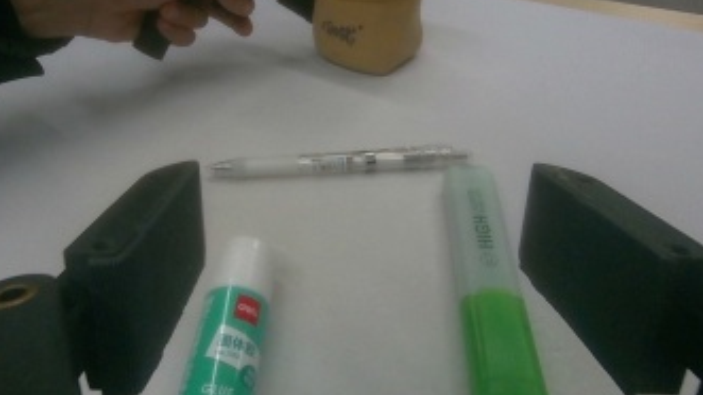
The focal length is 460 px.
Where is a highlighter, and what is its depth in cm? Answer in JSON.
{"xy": [500, 349], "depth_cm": 15.8}
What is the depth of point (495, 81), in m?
0.328
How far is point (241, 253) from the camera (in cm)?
18.9
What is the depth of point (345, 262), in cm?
21.4
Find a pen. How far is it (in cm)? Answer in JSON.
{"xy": [425, 156], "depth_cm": 26.5}
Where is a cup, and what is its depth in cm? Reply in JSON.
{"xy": [366, 22], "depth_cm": 32.6}
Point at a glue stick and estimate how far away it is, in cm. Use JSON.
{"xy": [221, 370], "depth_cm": 15.1}
